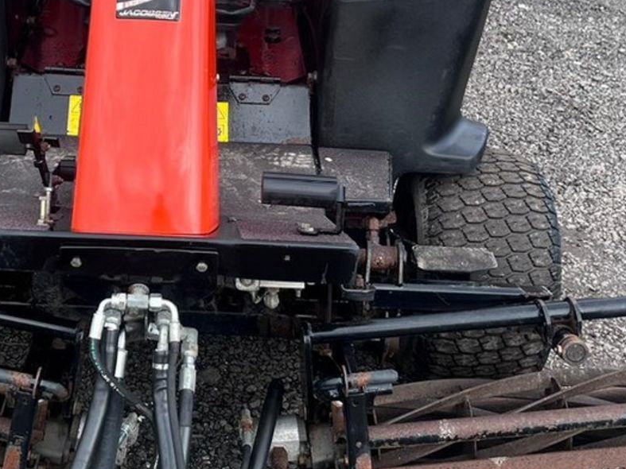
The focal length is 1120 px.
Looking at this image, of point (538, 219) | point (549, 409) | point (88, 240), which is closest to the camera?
point (88, 240)

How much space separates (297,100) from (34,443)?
3.66 ft

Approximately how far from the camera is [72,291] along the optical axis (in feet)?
7.03

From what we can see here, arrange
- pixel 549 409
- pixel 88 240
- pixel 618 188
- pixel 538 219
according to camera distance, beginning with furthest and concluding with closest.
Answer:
1. pixel 618 188
2. pixel 538 219
3. pixel 549 409
4. pixel 88 240

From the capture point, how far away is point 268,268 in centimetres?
201

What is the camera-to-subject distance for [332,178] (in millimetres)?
2284

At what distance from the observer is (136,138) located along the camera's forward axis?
79.2 inches

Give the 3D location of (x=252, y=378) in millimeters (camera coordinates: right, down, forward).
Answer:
(-161, 375, 2933)

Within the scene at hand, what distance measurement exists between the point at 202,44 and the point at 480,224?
98 centimetres

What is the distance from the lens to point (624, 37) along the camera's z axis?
5.27m

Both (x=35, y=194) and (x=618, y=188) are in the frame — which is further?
(x=618, y=188)

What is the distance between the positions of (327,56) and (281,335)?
644 millimetres

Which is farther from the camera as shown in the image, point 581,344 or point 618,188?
point 618,188

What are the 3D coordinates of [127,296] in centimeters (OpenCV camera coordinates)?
(-32, 11, 189)

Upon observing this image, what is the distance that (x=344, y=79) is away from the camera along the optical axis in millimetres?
2584

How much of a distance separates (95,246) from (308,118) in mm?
950

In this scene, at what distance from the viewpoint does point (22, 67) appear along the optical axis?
275 centimetres

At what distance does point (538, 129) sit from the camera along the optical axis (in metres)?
4.35

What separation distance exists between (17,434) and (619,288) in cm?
204

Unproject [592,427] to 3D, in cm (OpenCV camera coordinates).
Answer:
(53, 37, 226)

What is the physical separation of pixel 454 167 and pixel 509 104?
1.84 metres

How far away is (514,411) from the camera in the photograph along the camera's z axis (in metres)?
2.38
